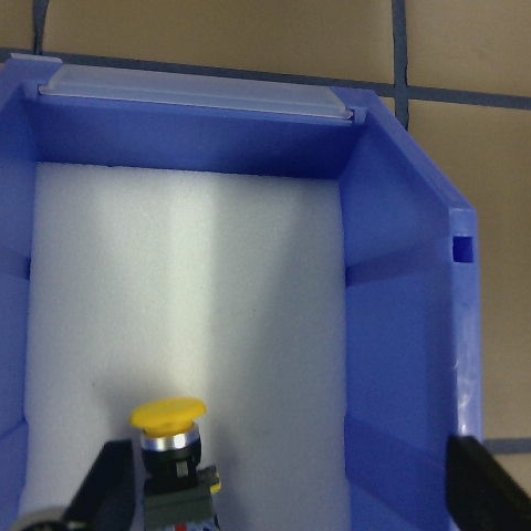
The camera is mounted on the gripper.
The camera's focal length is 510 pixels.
> Suppose the image is cut down the middle and the two halves trade places. Would the yellow button near (166, 417) then sit in the left-hand half?
no
> If a grasp were aimed at the exact centre of this view, on which side of the yellow button near (166, 417) would the gripper close, right or left?
right
